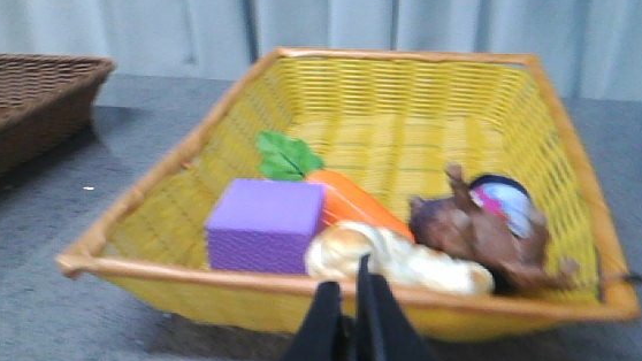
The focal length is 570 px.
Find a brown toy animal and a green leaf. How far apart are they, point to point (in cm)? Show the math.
Brown toy animal: pixel (452, 225), depth ≈ 31.7 cm
Green leaf: pixel (289, 160), depth ≈ 43.9 cm
Offset across the image ≈ 11.0 cm
Depth offset = 43.9 − 31.7 = 12.2 cm
Total distance = √(offset across the image² + depth offset²) = √(11.0² + 12.2²) = 16.4 cm
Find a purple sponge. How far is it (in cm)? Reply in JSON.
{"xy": [262, 223], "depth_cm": 31.8}
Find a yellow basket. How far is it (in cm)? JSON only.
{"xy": [386, 116], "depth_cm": 62.1}
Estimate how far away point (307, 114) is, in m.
0.62
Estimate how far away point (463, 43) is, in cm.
73.8
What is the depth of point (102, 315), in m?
0.36
